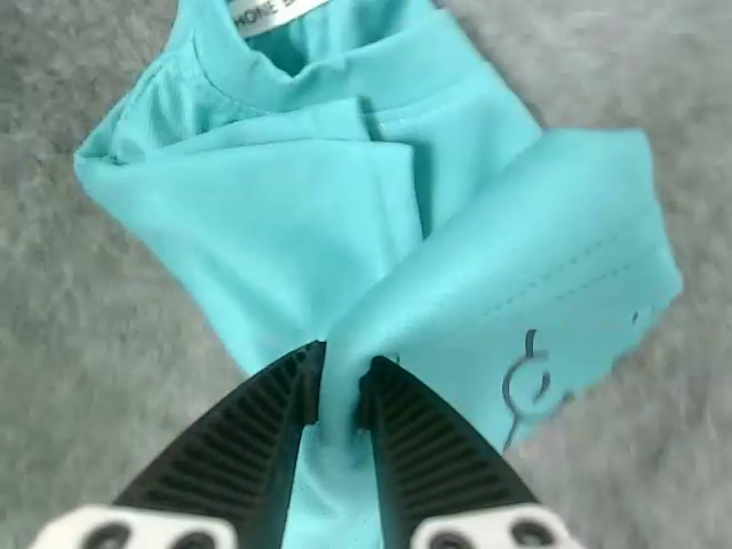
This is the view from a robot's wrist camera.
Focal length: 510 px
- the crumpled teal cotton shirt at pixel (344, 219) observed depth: 6 inches
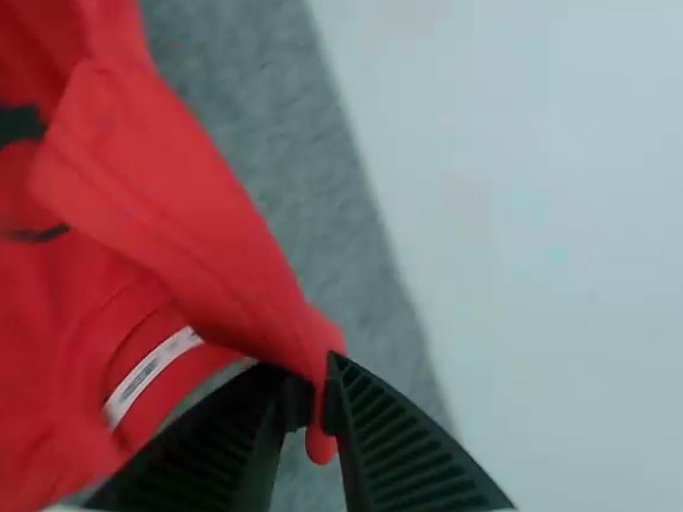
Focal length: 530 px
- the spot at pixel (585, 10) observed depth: 11 inches
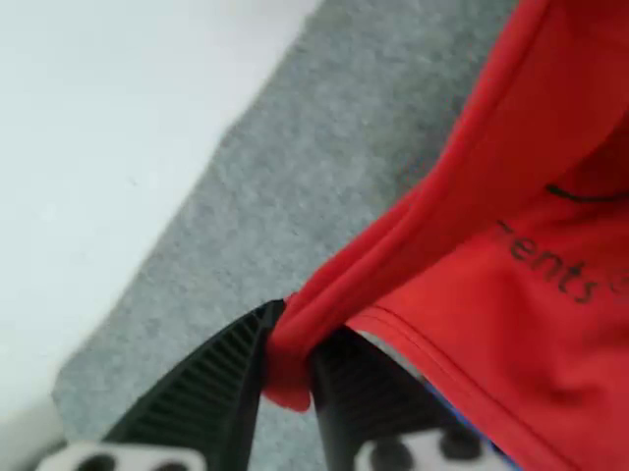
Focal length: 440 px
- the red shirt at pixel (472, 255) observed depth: 9 inches
